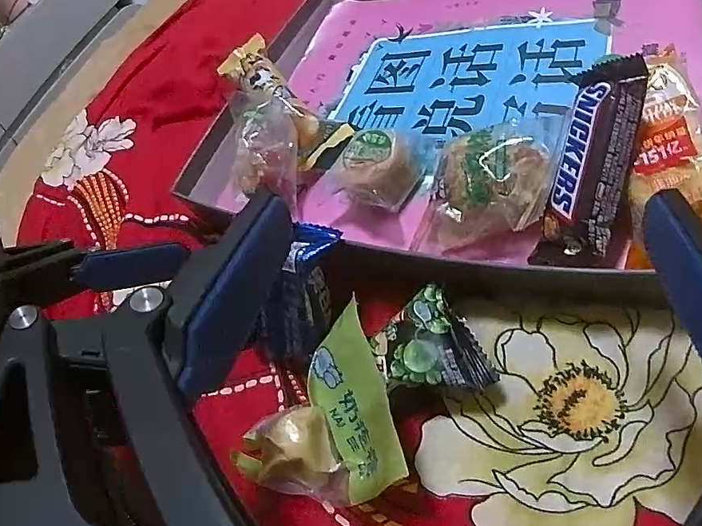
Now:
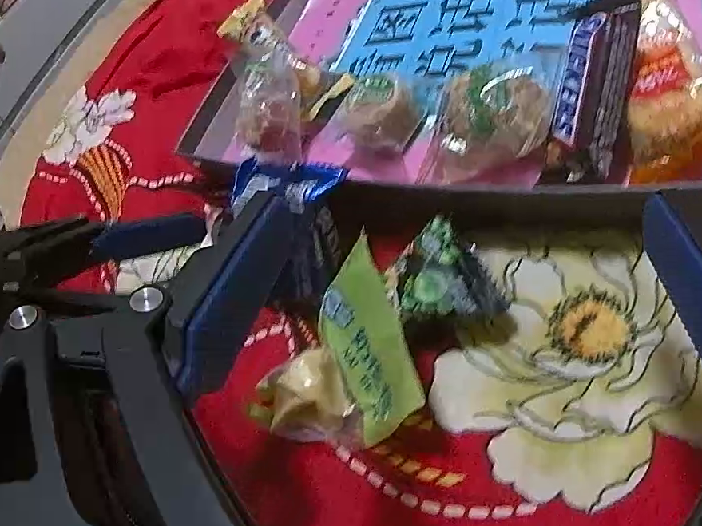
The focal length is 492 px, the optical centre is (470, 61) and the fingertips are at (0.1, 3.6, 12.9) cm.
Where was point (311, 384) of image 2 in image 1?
[298, 440]
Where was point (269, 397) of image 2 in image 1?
[257, 448]
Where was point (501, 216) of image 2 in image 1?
[495, 287]
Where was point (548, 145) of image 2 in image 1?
[546, 218]
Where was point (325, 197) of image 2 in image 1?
[318, 258]
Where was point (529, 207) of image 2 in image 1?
[523, 280]
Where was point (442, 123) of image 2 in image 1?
[438, 188]
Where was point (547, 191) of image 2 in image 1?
[542, 267]
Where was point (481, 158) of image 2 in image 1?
[477, 226]
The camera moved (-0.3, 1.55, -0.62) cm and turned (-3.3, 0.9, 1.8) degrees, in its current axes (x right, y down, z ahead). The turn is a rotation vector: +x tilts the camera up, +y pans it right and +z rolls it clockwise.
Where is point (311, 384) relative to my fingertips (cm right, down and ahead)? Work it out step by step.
In image 1: (298, 440)
Lens distortion: too large to triangulate
Depth ≈ 14.3 cm
Right of the camera ≈ -5.7 cm
Down from the camera ≈ 11.7 cm
Offset = (right, down, depth) - fingertips = (-5.7, 11.7, 14.3) - (0.1, 3.6, 12.9) = (-5.8, 8.1, 1.4) cm
Would the fingertips close on that exact spot? no
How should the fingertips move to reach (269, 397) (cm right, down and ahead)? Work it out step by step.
In image 1: (257, 448)
Lens distortion: too large to triangulate
Depth ≈ 14.8 cm
Right of the camera ≈ -7.9 cm
Down from the camera ≈ 13.3 cm
Offset = (right, down, depth) - fingertips = (-7.9, 13.3, 14.8) - (0.1, 3.6, 12.9) = (-8.0, 9.7, 1.9) cm
Would the fingertips close on that exact spot? no
